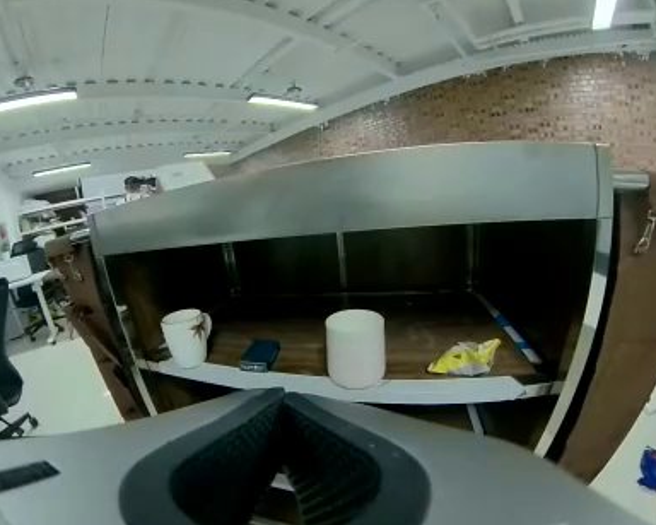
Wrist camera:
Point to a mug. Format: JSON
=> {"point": [188, 334]}
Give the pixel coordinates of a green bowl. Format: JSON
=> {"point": null}
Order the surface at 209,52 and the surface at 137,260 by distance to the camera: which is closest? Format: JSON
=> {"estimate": "surface at 137,260"}
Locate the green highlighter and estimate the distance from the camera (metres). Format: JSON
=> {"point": null, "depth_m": null}
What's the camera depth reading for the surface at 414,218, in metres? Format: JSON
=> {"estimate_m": 0.26}
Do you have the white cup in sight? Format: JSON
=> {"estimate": true}
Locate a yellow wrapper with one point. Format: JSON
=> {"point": [468, 359]}
